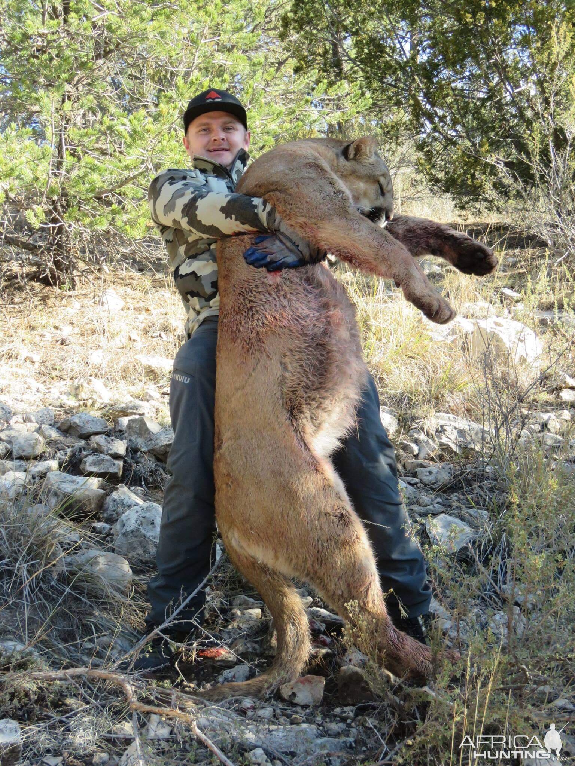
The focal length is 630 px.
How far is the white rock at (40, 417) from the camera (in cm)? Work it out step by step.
Opposite edges: (27, 419), (54, 420)
Physical size ≈ 21.0 cm
Size in the image = √((54 - 27)² + (420 - 419)²) = 27 px
Distance = focal length · physical size / size in the image = 630 · 21.0 / 27 = 490.0 cm
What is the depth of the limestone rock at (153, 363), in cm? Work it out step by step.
Opposite edges: (134, 357), (173, 363)
Physical size ≈ 38.8 cm
Size in the image = √((173 - 134)² + (363 - 357)²) = 39 px
Distance = focal length · physical size / size in the image = 630 · 38.8 / 39 = 626.8 cm
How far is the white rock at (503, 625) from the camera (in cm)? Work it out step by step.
Opposite edges: (489, 631), (524, 616)
Physical size ≈ 17.2 cm
Size in the image = √((524 - 489)² + (631 - 616)²) = 38 px
Distance = focal length · physical size / size in the image = 630 · 17.2 / 38 = 285.2 cm
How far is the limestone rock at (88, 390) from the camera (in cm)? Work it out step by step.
Opposite edges: (67, 390), (110, 394)
Physical size ≈ 37.5 cm
Size in the image = √((110 - 67)² + (394 - 390)²) = 43 px
Distance = focal length · physical size / size in the image = 630 · 37.5 / 43 = 549.4 cm
